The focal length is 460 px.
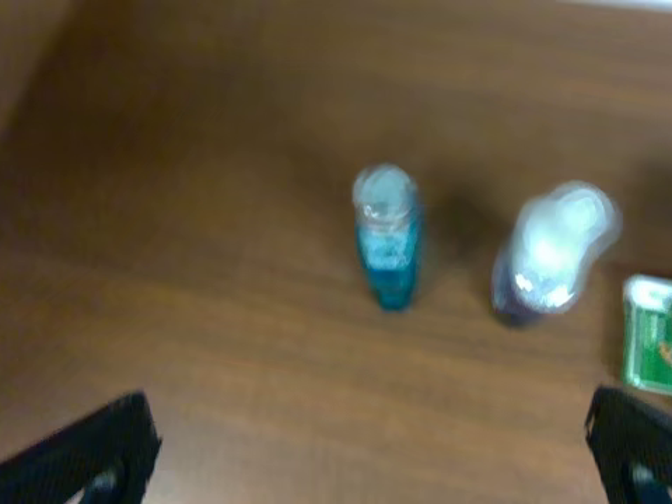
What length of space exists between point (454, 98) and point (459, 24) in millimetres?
101

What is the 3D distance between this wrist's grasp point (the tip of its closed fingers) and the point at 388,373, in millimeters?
308

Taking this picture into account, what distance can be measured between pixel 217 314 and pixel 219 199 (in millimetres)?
119

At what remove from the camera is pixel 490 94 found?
18.30 inches

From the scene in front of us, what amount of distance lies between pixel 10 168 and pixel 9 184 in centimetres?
1.9

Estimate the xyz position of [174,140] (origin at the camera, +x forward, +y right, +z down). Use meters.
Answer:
(0.509, -0.173, -0.120)

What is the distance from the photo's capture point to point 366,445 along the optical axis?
0.377m

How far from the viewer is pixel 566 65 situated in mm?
461

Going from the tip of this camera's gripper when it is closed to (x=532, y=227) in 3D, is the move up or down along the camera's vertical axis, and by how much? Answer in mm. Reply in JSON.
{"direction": "up", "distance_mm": 49}

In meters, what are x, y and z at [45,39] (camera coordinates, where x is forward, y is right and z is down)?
(0.581, -0.349, -0.256)

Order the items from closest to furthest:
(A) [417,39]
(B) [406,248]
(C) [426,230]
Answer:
(B) [406,248] → (C) [426,230] → (A) [417,39]

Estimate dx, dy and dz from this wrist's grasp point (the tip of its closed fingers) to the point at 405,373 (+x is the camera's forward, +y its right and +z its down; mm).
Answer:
(295, 52, 71)

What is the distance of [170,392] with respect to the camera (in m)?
0.419

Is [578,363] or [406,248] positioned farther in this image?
[578,363]

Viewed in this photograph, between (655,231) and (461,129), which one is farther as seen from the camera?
(461,129)

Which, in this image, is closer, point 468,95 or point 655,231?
point 655,231

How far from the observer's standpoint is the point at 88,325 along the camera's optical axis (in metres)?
0.454

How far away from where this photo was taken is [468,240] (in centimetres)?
41.8

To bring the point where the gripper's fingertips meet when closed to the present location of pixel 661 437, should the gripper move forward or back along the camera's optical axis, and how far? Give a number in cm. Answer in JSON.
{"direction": "back", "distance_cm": 2.8}

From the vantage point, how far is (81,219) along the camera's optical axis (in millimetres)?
495

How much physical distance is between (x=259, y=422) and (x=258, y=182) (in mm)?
231

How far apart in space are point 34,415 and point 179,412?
5.38 inches

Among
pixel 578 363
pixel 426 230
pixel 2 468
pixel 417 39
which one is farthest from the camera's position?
pixel 417 39

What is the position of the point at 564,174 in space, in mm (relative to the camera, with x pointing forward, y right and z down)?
(422, 223, -76)

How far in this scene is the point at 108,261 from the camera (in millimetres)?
474

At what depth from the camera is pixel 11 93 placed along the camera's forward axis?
55.8 cm

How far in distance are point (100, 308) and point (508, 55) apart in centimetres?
49.3
